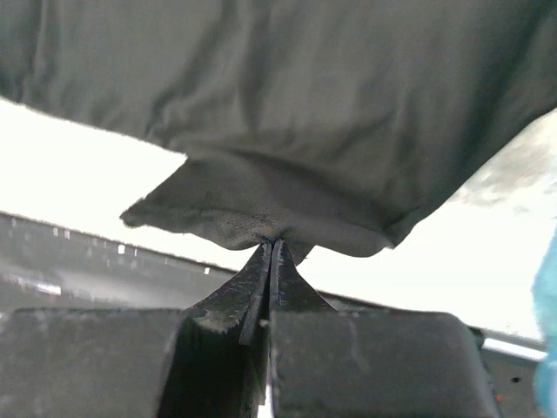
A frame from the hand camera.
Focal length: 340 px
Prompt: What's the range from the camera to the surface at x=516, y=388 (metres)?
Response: It's about 0.282 metres away.

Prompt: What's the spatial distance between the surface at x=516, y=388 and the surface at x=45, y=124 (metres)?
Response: It comes to 0.438 metres.

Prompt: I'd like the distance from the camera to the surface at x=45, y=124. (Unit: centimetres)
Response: Maybe 26.5 centimetres.

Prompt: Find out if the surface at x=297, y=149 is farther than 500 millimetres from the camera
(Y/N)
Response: N

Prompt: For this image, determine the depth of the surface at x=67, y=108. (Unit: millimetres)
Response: 255 millimetres from the camera.

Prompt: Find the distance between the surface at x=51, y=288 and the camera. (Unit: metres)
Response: Its depth is about 0.326 metres.

